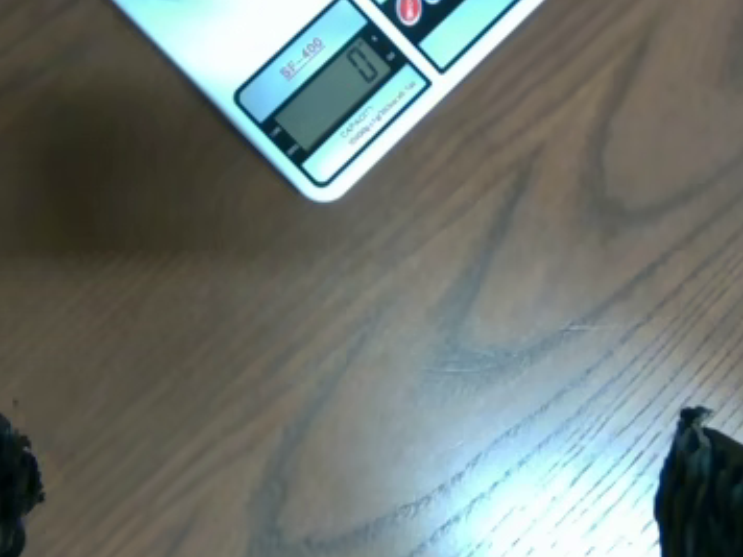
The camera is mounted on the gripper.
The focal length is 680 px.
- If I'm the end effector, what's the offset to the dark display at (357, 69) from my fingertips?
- right 0.002 m, up 0.004 m, forward 0.220 m
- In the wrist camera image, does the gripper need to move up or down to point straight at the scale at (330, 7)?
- up
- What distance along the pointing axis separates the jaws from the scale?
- about 0.231 m
